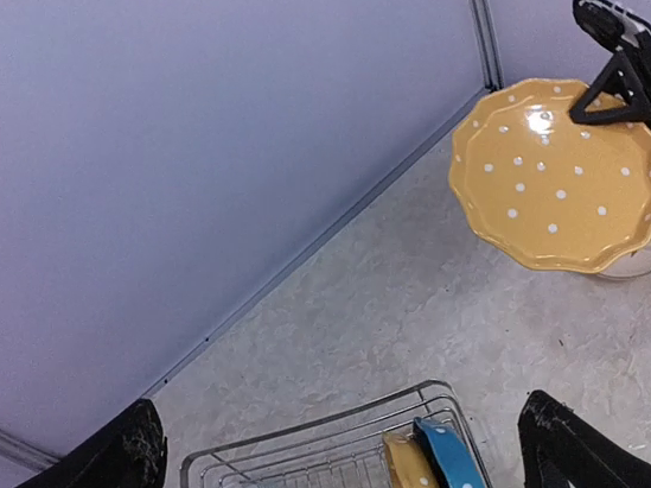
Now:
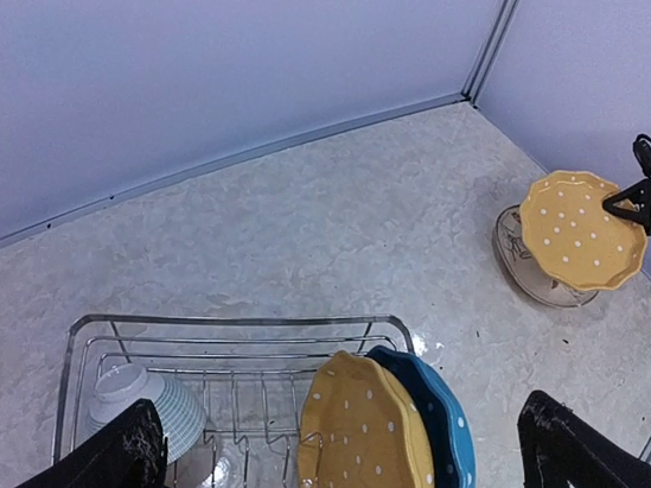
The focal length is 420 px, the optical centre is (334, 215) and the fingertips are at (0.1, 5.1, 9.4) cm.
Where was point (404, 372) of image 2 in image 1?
[426, 443]
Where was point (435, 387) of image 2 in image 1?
[440, 456]
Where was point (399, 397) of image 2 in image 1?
[406, 476]
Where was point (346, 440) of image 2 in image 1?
out of view
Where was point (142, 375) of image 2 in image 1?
out of view
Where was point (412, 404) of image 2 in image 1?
[423, 477]
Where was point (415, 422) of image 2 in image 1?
out of view
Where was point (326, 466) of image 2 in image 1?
out of view
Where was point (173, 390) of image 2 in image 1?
out of view
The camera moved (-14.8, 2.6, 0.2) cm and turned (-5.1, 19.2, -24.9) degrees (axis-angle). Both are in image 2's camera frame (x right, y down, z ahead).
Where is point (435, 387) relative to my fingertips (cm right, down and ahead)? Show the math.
Same point in image 1: (440, 456)
Lens distortion: large, but it mostly cancels out here
Without the rotation = (440, 456) rotated by (5.1, -19.2, 24.9) degrees = (200, 403)
Disparity in x = 200 − 435 = -235 px
Pixels from centre = 200 − 334 = -134 px
Depth = (focal length × move right − pixels from centre × move ahead) ÷ disparity = (420 × (-14.8) − (-134) × 0.2) ÷ (-235) = (-6216 − (-26.8)) ÷ (-235) = -6189.2 ÷ (-235) = 26.3 cm
Right of the camera ≈ 6.9 cm
Down from the camera ≈ 11.6 cm
From the fingertips = (right, down, depth) − fingertips = (6.9, 11.6, 26.3) − (0.1, 5.1, 9.4) = (6.8, 6.5, 16.9) cm
Between the fingers? no
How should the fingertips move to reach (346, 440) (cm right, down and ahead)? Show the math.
Same point in image 1: out of view, so can't triangulate
Estimated depth ≈ 28.1 cm
Right of the camera ≈ 0.9 cm
Down from the camera ≈ 16.6 cm
From the fingertips = (right, down, depth) − fingertips = (0.9, 16.6, 28.1) − (0.1, 5.1, 9.4) = (0.8, 11.5, 18.7) cm
Between the fingers? no
